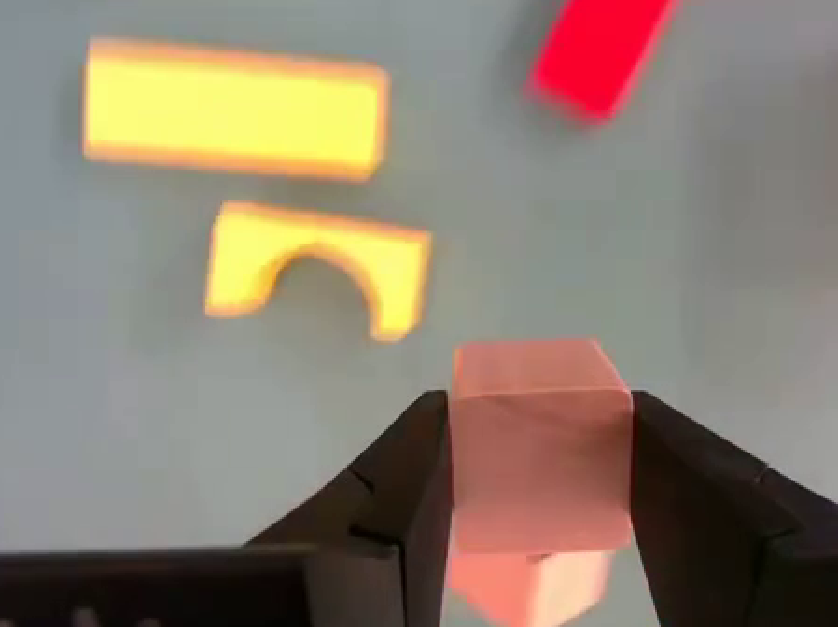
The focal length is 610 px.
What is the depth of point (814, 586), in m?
0.054
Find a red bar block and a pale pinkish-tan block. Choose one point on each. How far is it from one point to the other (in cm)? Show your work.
Red bar block: at (611, 25), depth ≈ 19.3 cm
Pale pinkish-tan block: at (540, 392), depth ≈ 9.0 cm
Gap across the image ≈ 11.0 cm
Depth gap = 19.3 - 9.0 = 10.3 cm
Straight-line distance = √(gap across the image² + depth gap²) = √(11.0² + 10.3²) = 15.1 cm
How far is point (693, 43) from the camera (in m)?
0.207
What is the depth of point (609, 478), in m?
0.094
